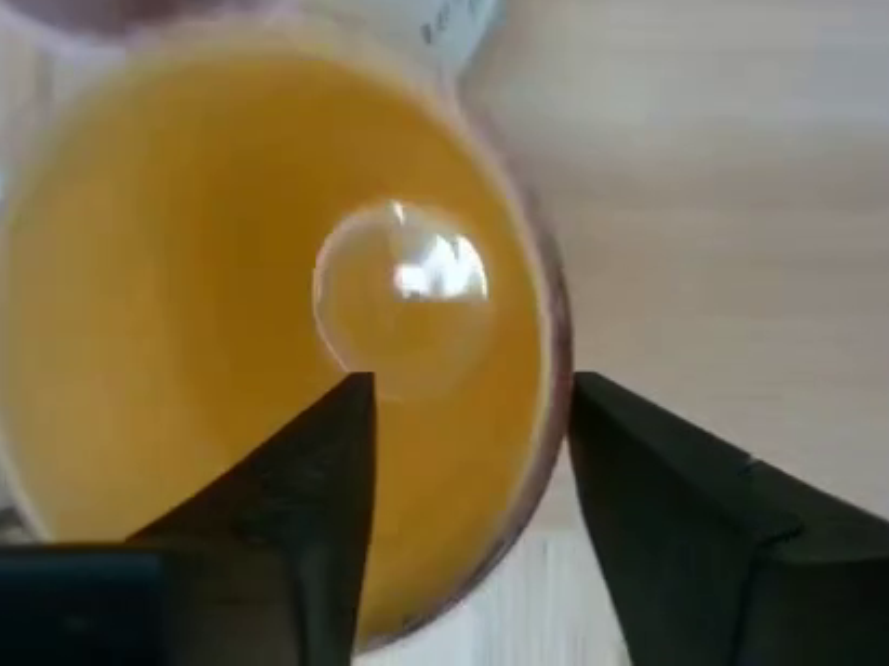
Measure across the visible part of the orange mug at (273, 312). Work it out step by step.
Real size ≈ 7.3 cm
Opposite edges: (0, 216), (565, 415)
Size in pixels = sqrt((565 - 0)^2 + (415 - 216)^2) = 599 px
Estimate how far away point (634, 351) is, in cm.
17.3
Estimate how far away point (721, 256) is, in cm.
16.7
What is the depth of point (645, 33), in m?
0.167
